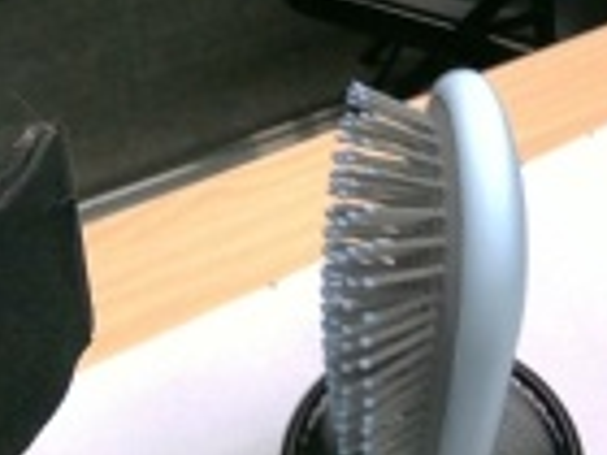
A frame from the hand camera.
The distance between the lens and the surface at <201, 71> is 1.58 metres.
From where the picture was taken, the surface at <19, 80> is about 1.57 metres away.
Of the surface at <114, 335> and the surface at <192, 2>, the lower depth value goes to the surface at <114, 335>.
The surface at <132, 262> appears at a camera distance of 0.49 metres.
